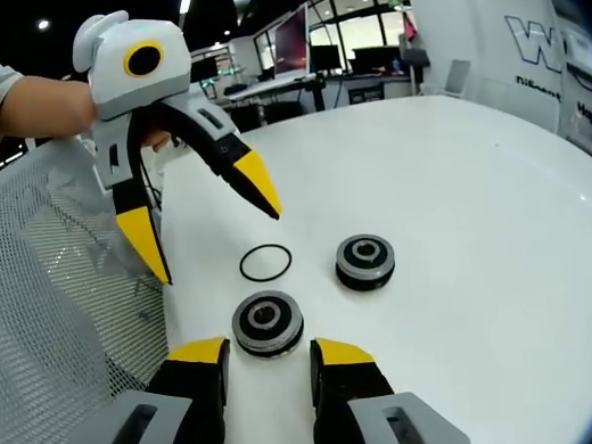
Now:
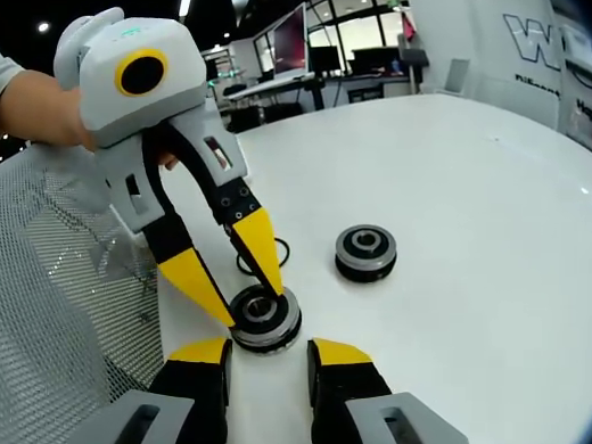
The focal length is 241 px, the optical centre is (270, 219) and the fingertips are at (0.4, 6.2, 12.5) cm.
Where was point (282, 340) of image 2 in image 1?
[286, 345]
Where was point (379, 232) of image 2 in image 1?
[378, 242]
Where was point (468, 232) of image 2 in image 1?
[465, 240]
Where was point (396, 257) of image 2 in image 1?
[394, 267]
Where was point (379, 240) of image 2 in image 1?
[378, 250]
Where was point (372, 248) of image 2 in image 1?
[372, 258]
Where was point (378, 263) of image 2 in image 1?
[377, 273]
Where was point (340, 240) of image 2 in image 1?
[341, 250]
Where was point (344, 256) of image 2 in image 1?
[344, 266]
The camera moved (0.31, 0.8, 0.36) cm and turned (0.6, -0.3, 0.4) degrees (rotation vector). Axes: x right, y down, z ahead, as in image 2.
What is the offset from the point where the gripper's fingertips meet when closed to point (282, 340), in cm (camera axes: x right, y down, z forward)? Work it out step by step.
Same point in image 1: (286, 345)
Lens distortion: too large to triangulate
Depth: about 11.6 cm
Right of the camera: about 0.7 cm
Down from the camera: about 6.4 cm
Offset = (right, down, depth) - fingertips = (0.7, 6.4, 11.6) - (0.4, 6.2, 12.5) = (0.3, 0.2, -0.9) cm
If I closed now, would that point be between the fingertips? yes
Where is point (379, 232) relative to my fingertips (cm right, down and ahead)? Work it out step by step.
Same point in image 1: (378, 242)
Lens distortion: small
Corrected for the turn = (378, 242) rotated by (-0.6, 0.3, -0.4) degrees = (380, 244)
Shift in y = 244 - 232 = 12 px
Pixels from centre = 244 - 219 = 25 px
Depth = (focal length * move down - pixels from centre * move ahead) / shift = (241 * 0.8 - 25 * 0.36) / 12 = (192.8 - 9) / 12 = 183.8 / 12 = 15.3 cm
Right of the camera: about 7.5 cm
Down from the camera: about 0.9 cm
Offset = (right, down, depth) - fingertips = (7.5, 0.9, 15.3) - (0.4, 6.2, 12.5) = (7.1, -5.3, 2.8) cm
If I closed now, would that point be between the fingertips? no
